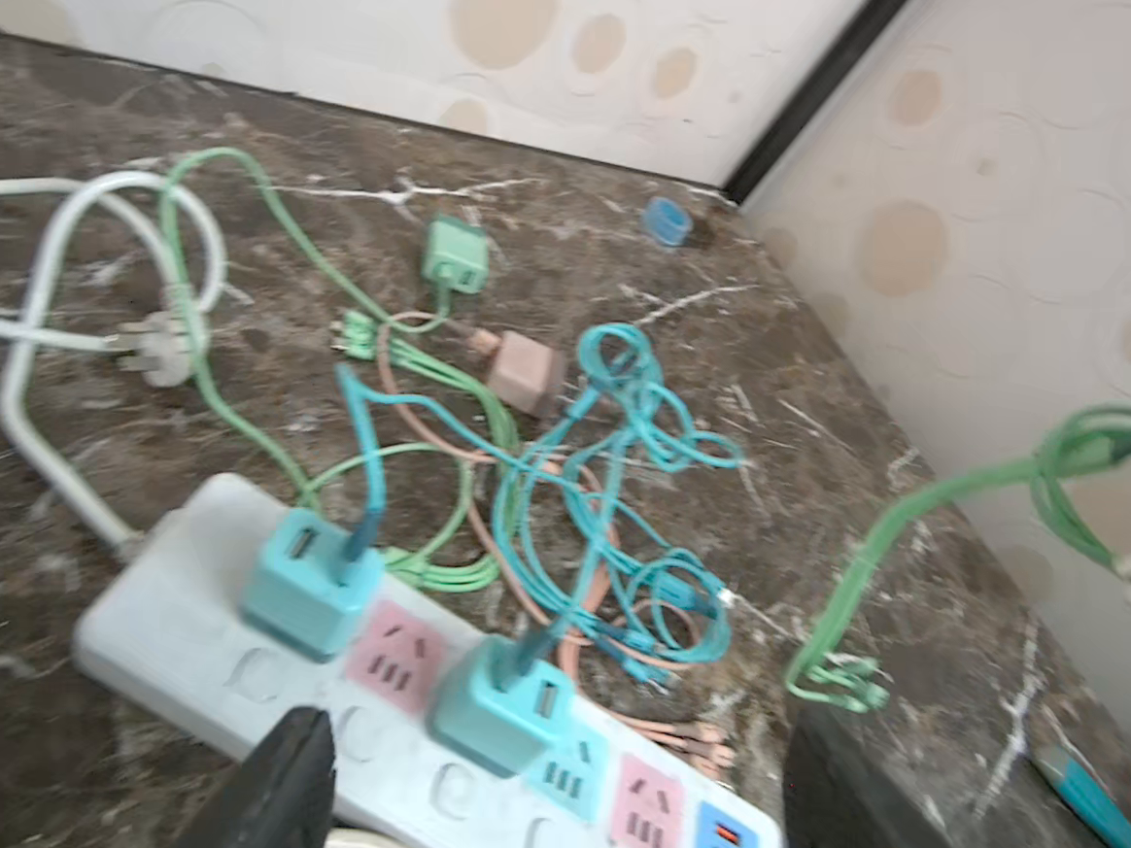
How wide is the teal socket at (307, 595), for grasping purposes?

1.5 in

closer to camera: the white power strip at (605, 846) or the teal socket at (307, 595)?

the teal socket

